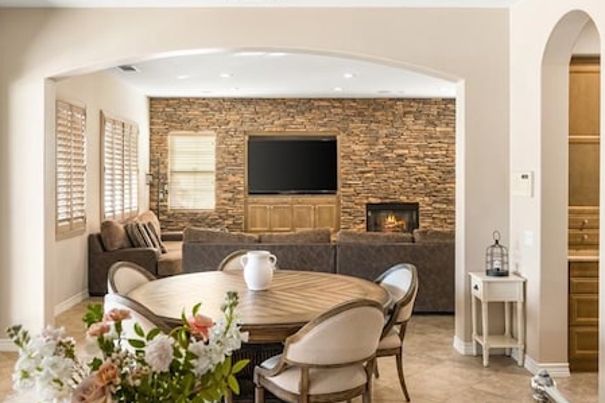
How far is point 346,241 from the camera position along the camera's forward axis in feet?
20.3

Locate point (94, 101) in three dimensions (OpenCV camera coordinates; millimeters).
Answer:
(-2555, -1229, 7150)

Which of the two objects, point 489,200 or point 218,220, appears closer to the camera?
point 489,200

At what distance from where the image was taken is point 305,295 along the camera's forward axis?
343cm

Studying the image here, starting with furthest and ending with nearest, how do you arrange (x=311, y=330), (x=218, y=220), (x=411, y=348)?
(x=218, y=220), (x=411, y=348), (x=311, y=330)

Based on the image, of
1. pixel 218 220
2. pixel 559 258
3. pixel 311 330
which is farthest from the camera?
pixel 218 220

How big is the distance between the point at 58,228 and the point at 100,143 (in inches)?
70.4

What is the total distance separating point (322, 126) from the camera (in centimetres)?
1005

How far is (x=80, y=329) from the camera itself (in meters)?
5.51

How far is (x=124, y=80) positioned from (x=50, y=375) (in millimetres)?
7927

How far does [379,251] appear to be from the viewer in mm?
6173

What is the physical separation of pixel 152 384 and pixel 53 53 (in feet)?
15.1

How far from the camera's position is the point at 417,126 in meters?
10.2

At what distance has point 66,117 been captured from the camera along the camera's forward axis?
20.2 ft

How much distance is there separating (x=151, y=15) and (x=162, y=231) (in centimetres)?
566

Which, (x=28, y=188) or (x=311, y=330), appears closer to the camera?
(x=311, y=330)

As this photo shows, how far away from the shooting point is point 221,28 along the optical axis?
4.80 meters

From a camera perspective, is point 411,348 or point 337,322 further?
point 411,348

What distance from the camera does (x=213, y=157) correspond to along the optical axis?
10038 mm

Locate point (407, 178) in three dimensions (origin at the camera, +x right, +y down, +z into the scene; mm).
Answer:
(1807, -397, 10172)

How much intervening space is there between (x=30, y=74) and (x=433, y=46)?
335cm

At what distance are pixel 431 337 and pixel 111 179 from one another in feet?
15.4

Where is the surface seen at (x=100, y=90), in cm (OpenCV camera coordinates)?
(-255, -140, 733)
